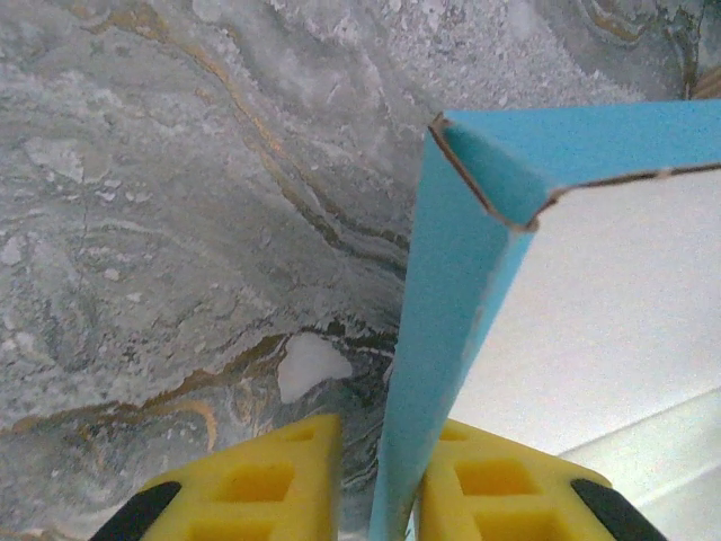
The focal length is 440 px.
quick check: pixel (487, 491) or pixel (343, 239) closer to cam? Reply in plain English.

I'd say pixel (487, 491).

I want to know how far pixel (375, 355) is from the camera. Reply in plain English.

131 mm from the camera.

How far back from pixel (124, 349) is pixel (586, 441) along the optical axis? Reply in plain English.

That's about 71 mm.

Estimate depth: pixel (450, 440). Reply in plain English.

That's 76 mm.

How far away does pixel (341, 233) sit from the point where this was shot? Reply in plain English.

Somewhere near 121 mm.

